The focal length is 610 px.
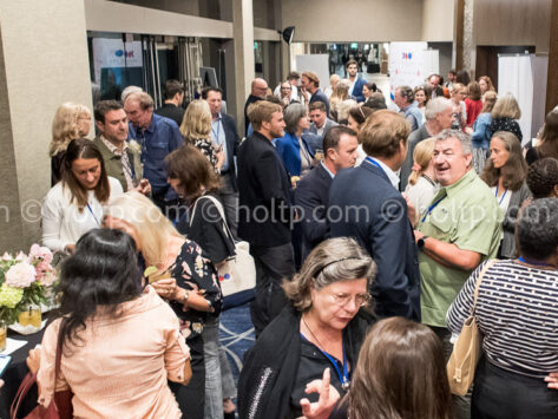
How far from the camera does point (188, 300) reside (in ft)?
8.98

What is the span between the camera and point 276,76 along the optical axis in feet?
68.1

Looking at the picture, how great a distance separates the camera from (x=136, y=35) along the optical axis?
7.86m

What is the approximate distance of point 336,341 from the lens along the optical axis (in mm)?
2005

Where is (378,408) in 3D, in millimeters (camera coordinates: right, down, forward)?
(227, 451, 1348)

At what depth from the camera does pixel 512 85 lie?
363 inches

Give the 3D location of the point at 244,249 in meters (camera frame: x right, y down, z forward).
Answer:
(-0.22, 0.29, 4.42)

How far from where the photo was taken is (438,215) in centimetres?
304

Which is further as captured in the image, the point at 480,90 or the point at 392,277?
the point at 480,90

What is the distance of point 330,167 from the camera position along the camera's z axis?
4224mm

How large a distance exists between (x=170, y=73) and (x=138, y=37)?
1508 millimetres

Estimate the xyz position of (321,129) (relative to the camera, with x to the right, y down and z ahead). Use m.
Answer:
(0.58, -1.04, 7.87)

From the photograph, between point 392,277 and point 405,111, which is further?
point 405,111

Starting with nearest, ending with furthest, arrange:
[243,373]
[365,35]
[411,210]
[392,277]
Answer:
1. [243,373]
2. [392,277]
3. [411,210]
4. [365,35]

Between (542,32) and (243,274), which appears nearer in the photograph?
(243,274)

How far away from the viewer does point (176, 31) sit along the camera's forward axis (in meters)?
8.85

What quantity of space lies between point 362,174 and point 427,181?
680 millimetres

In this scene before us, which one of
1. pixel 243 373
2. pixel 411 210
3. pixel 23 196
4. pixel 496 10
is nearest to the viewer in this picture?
pixel 243 373

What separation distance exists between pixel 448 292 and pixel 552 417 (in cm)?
112

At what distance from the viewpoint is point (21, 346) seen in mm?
2764

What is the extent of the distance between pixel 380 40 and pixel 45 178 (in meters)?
18.5

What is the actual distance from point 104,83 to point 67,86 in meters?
1.47

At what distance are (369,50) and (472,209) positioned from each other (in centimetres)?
2315
